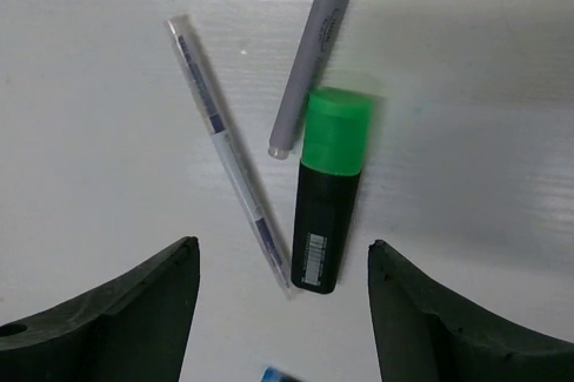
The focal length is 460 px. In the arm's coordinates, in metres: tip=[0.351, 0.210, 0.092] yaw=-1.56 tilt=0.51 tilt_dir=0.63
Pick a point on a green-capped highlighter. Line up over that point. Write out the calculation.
Green-capped highlighter: pixel (338, 120)
Spot straight below the gripper: (330, 176)
Error right in the image ~ 0.002 m
Error up in the image ~ 0.026 m
Image right, in the arm's axes = (cos(yaw), sin(yaw)) = (cos(-1.56), sin(-1.56)) = (0.011, -1.000)
Image up, in the arm's axes = (-sin(yaw), cos(yaw)) = (1.000, 0.011)
Move = error right * image right + error up * image up = 0.002 * (0.011, -1.000) + 0.026 * (1.000, 0.011) = (0.026, -0.002) m
Target = tip + move = (0.351, 0.210) + (0.026, -0.002) = (0.377, 0.208) m
Distance to move = sqrt(0.026**2 + (-0.002)**2) = 0.026 m
Already lined up (within 0.02 m)? 0.026 >= 0.02, so no
